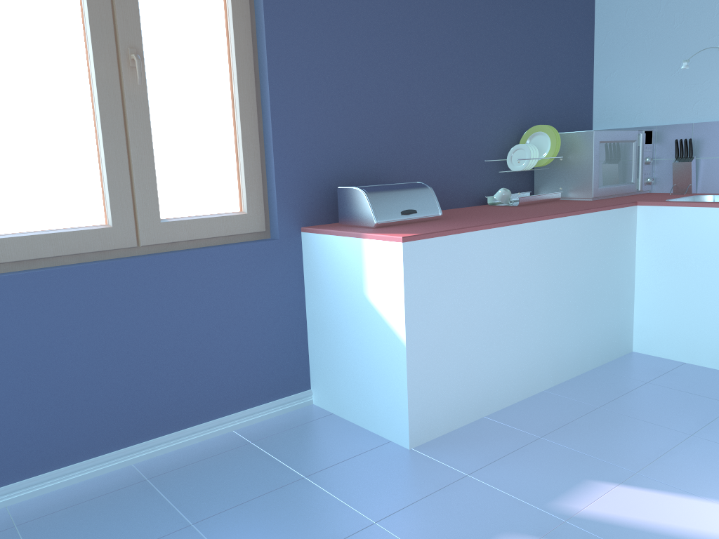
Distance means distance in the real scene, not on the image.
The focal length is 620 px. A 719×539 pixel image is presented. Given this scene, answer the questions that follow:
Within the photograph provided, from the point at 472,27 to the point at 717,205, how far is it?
1383 mm

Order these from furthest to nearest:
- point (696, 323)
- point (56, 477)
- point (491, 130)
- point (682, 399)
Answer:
point (491, 130)
point (696, 323)
point (682, 399)
point (56, 477)

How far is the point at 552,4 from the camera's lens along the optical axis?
3388 mm

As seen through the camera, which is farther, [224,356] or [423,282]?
[224,356]

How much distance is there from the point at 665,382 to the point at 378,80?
1802 millimetres

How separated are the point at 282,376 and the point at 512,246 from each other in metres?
1.05

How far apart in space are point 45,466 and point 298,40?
5.76 ft

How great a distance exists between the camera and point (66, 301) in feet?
6.50

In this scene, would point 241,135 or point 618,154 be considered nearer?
point 241,135

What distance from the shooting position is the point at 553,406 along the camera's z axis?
8.20 feet

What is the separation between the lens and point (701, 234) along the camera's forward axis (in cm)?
279

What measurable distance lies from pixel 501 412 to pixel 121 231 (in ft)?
5.16

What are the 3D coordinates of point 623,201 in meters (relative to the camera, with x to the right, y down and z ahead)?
(1.30, -0.34, 3.06)

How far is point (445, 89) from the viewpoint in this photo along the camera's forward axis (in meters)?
2.94

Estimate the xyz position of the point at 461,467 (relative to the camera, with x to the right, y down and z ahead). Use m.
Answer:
(0.33, 0.65, 2.04)

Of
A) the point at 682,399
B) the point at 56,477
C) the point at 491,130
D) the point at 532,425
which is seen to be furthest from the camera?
the point at 491,130

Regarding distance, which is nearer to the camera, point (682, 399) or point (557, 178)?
point (682, 399)

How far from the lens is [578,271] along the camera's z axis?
8.98 feet

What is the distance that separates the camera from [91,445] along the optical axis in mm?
2081

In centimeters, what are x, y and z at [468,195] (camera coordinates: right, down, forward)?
(55, -37, 312)

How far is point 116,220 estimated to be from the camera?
2097mm

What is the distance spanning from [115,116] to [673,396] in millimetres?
2369

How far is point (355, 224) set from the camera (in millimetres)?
2428
